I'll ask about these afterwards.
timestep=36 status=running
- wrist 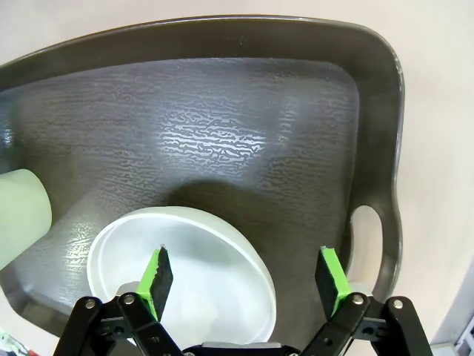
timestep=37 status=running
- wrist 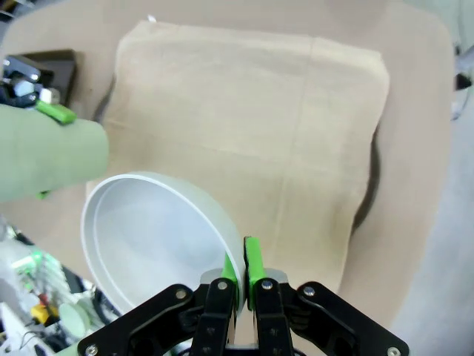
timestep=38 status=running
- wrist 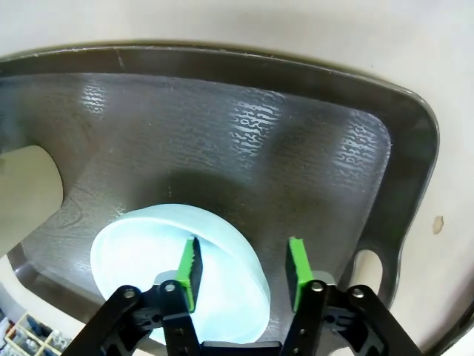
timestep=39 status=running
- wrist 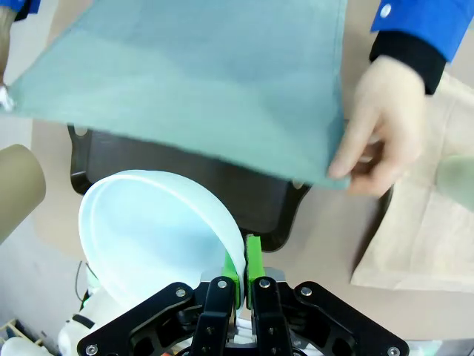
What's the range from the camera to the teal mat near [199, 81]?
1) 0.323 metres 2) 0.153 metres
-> 1) 0.323 metres
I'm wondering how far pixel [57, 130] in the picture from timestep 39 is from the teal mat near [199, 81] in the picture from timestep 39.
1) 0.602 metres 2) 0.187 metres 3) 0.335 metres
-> 3) 0.335 metres
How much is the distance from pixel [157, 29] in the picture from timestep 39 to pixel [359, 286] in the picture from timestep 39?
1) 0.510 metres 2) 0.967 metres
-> 1) 0.510 metres
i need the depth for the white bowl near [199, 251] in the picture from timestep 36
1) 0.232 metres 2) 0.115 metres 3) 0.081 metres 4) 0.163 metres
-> 4) 0.163 metres
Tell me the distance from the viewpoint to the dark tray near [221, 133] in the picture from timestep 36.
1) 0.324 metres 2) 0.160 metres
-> 2) 0.160 metres
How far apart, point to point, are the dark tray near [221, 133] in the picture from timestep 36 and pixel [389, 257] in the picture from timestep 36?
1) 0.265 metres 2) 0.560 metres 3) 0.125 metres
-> 3) 0.125 metres
